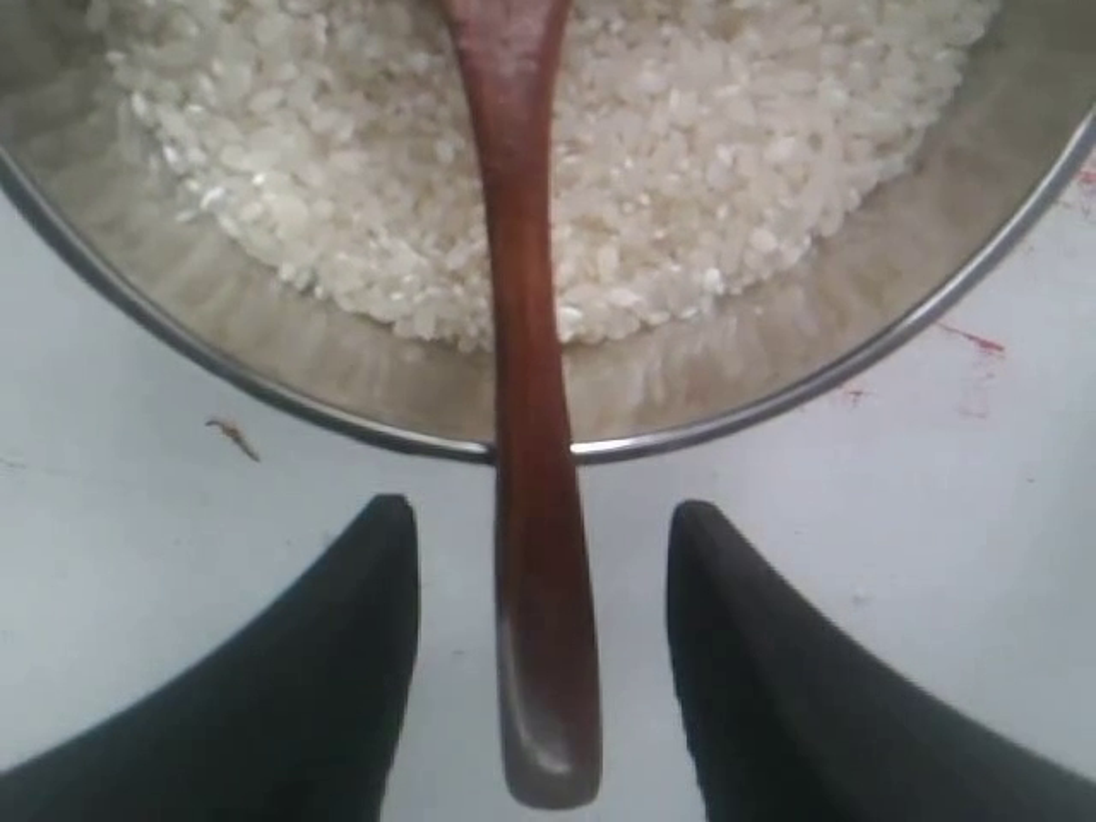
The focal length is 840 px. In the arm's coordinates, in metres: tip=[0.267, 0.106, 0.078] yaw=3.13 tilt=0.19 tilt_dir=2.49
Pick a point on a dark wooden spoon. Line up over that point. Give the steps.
Dark wooden spoon: at (504, 38)
Spot straight below the gripper: (542, 596)
Offset right in the image ≈ -0.004 m
Offset up in the image ≈ 0.072 m
Image right, in the arm's axes = (cos(yaw), sin(yaw)) = (cos(3.13), sin(3.13)) = (-1.000, 0.012)
Image up, in the arm's axes = (-sin(yaw), cos(yaw)) = (-0.012, -1.000)
Move = offset right · image right + offset up · image up = -0.004 · (-1.000, 0.012) + 0.072 · (-0.012, -1.000) = (0.003, -0.072) m
Target = tip + move = (0.267, 0.106) + (0.003, -0.072) = (0.270, 0.034) m
Length of the move = √(0.003² + (-0.072)²) = 0.072 m
Lined up already (within 0.02 m)? 0.072 ≥ 0.02, so no
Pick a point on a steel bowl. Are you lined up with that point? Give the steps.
Steel bowl: at (682, 384)
Spot straight below the gripper: (542, 596)
Offset right in the image ≈ 0.025 m
Offset up in the image ≈ 0.023 m
Image right, in the arm's axes = (cos(yaw), sin(yaw)) = (cos(3.13), sin(3.13)) = (-1.000, 0.012)
Image up, in the arm's axes = (-sin(yaw), cos(yaw)) = (-0.012, -1.000)
Move = offset right · image right + offset up · image up = 0.025 · (-1.000, 0.012) + 0.023 · (-0.012, -1.000) = (-0.025, -0.023) m
Target = tip + move = (0.267, 0.106) + (-0.025, -0.023) = (0.242, 0.083) m
Length of the move = √((-0.025)² + (-0.023)²) = 0.034 m
Lined up (within 0.02 m)? 0.034 ≥ 0.02, so no
